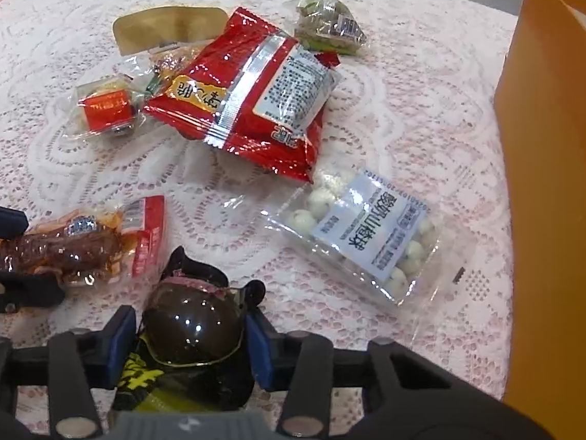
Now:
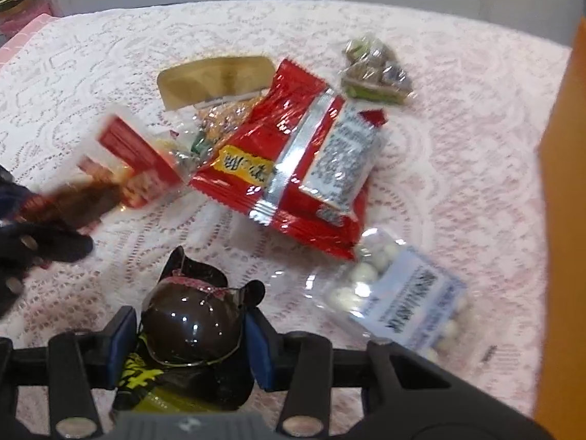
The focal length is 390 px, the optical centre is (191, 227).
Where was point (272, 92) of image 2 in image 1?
[225, 32]
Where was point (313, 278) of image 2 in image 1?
[269, 203]
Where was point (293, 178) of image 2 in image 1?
[246, 102]
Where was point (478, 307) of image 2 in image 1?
[442, 234]
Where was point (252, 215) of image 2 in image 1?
[205, 140]
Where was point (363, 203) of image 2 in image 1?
[317, 134]
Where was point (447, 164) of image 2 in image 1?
[402, 107]
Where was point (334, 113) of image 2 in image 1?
[286, 50]
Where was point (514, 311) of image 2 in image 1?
[479, 240]
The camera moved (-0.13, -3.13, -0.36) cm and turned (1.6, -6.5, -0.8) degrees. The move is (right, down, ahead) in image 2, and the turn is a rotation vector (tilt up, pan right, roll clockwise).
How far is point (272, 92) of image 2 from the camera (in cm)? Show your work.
In image 1: (225, 32)
Lens distortion: too large to triangulate
Depth ≈ 22.4 cm
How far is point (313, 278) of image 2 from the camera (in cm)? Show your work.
In image 1: (269, 203)
Lens distortion: small
Corrected for the turn = (269, 203) rotated by (-1.6, 6.5, 0.8) degrees = (316, 215)
Disparity in y = 215 - 278 = -63 px
Pixels from centre = 215 - 227 = -12 px
Depth = (focal length · move down - pixels from centre · move ahead) / disparity = (390 · (-3.13) - (-12) · (-0.36)) / (-63) = (-1220.7 - 4.32) / (-63) = -1225.02 / (-63) = 19.4 cm
